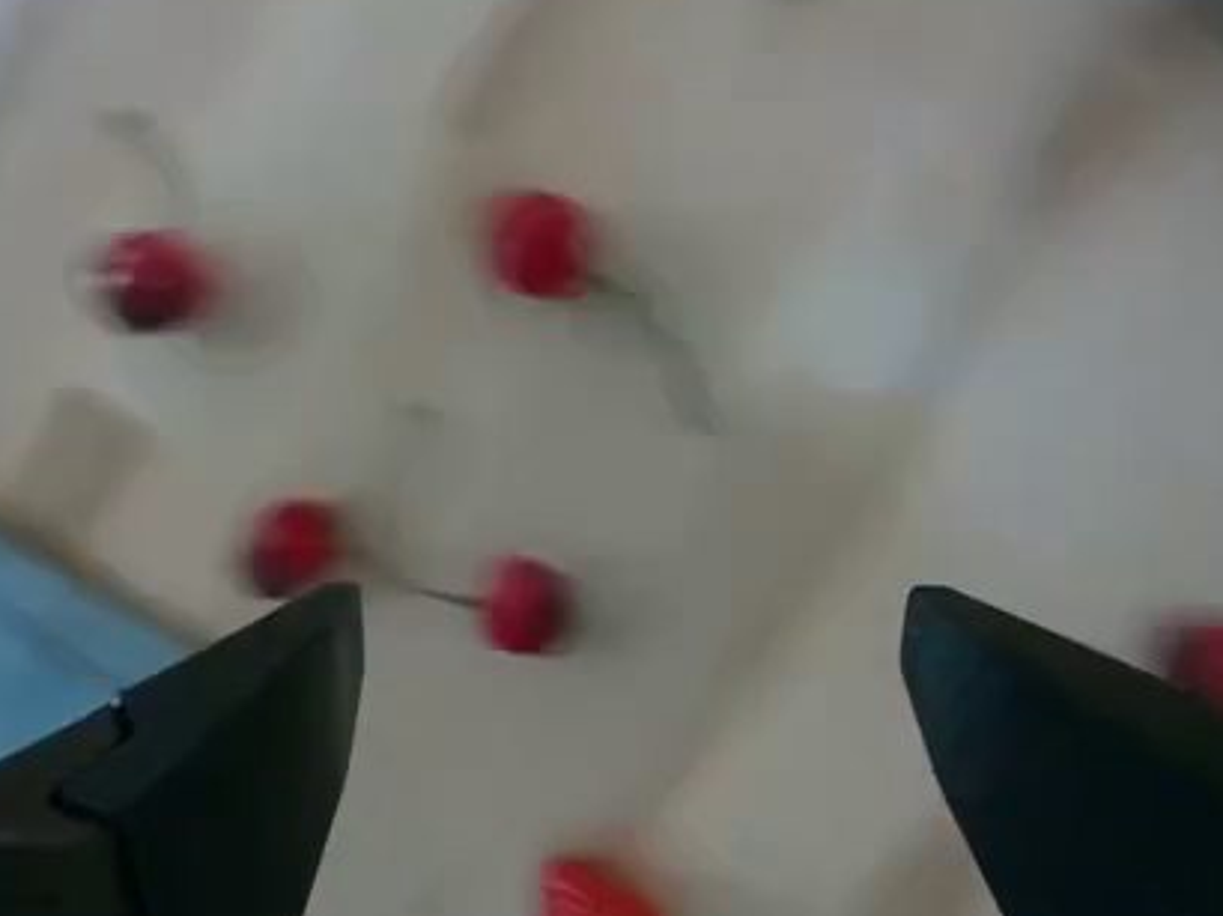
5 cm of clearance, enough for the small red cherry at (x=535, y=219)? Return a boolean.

true

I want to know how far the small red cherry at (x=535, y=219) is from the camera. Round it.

19 cm

